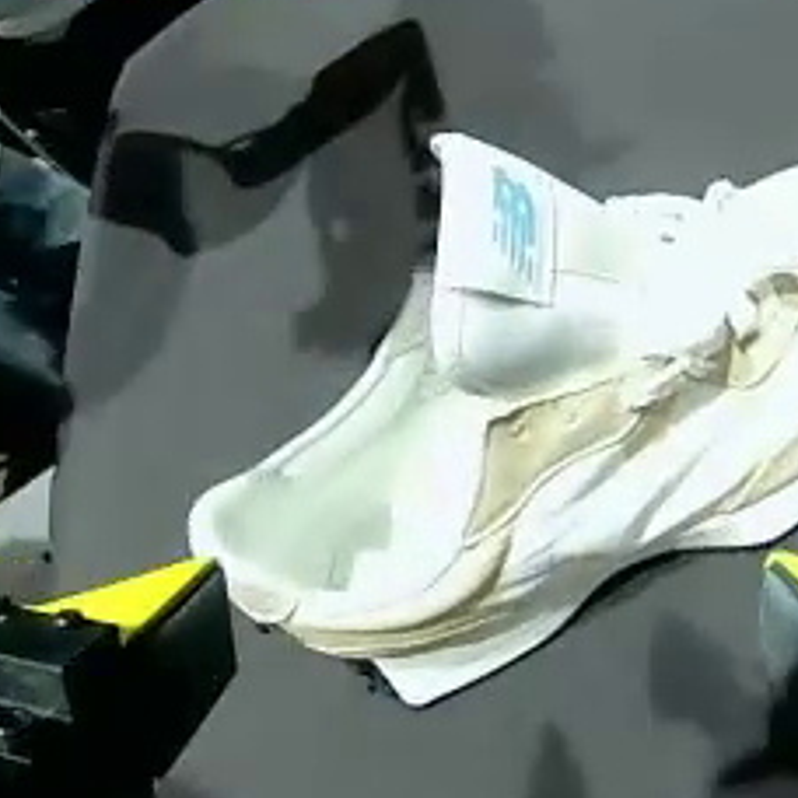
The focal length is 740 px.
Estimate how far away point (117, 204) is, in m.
0.643
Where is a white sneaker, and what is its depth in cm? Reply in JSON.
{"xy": [614, 383], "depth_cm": 20.2}
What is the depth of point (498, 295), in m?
0.177
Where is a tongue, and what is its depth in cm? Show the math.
Position in the image: (530, 278)
Endpoints: (532, 166), (532, 393)
Size in pixels = 393 − 166 = 227 px
Real size ≈ 5.8 cm
Distance = focal length × real size / size in pixels = 740 × 5.8 / 227 = 18.9 cm
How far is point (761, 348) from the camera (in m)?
0.223
